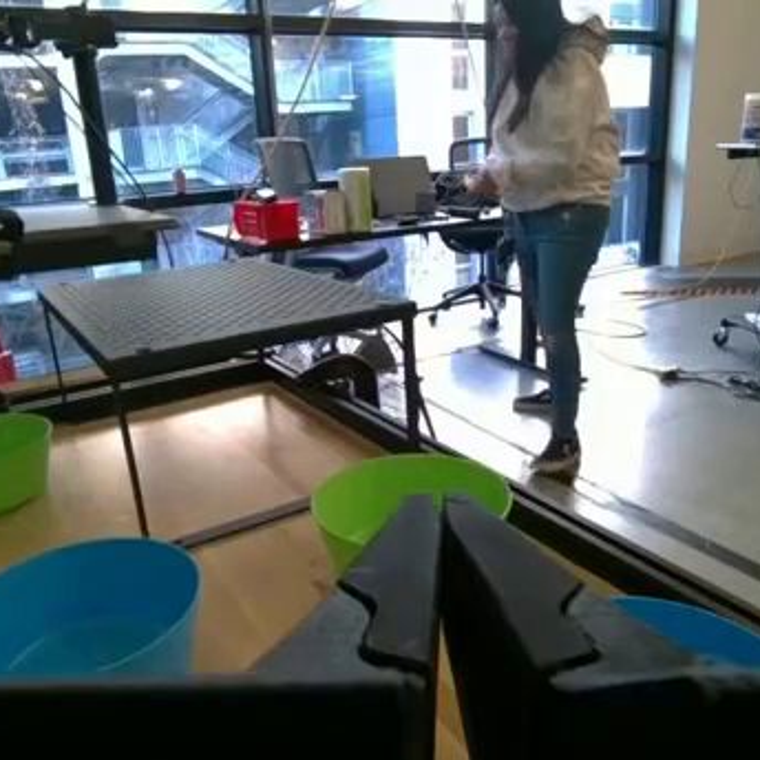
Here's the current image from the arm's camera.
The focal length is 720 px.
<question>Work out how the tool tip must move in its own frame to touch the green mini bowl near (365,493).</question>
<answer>1.7 centimetres to the left / 17.0 centimetres down / 33.0 centimetres forward</answer>
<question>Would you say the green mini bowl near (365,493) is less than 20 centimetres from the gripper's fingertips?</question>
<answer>no</answer>
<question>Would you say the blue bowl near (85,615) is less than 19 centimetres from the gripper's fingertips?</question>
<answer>no</answer>
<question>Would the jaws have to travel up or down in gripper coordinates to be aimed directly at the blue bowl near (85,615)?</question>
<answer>down</answer>
